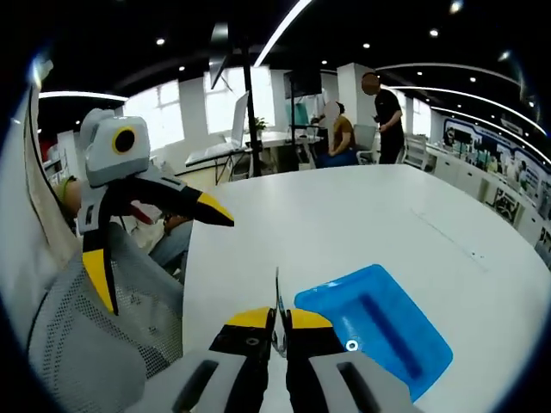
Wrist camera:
camera to the spot at pixel [227, 151] distance pls
Round it.

approx. 69 centimeters

Estimate the camera's range to the spot at pixel [386, 341]. Round it.

approx. 15 centimeters

How far into the scene is the spot at pixel [284, 246], counting from the camera? Round it.

approx. 33 centimeters

